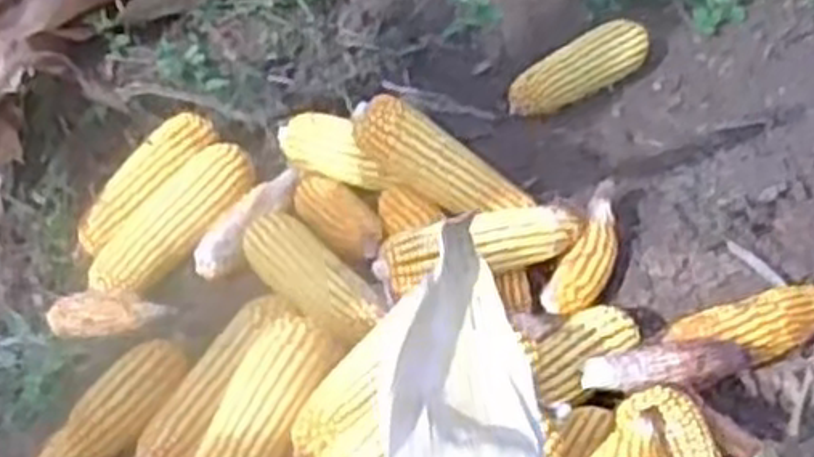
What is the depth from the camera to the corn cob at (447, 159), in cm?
99.9
